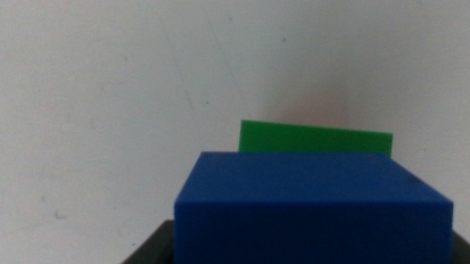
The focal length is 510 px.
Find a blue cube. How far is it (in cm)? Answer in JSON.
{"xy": [313, 244], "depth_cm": 10.0}
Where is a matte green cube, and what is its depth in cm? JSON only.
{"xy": [265, 137], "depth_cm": 17.1}
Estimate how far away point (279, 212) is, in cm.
9.9
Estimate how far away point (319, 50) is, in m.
0.27
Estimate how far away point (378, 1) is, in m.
0.27
